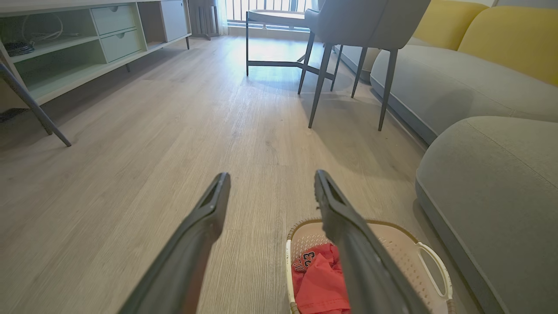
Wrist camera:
pixel <223, 43> z-depth: 281.9 cm
nearer of pixel <41, 68> and pixel <184, 40>: pixel <41, 68>
pixel <427, 126> vs pixel <112, 287> nearer: pixel <112, 287>
farther item, pixel <277, 79> vs pixel <421, 208>: pixel <277, 79>
pixel <112, 287> to pixel <421, 208> straight line: 92.9 cm
pixel <41, 68> to pixel <184, 40> straight line: 193.6 cm
estimated 3D distance, pixel <427, 126> to pixel <223, 43>: 265.4 cm
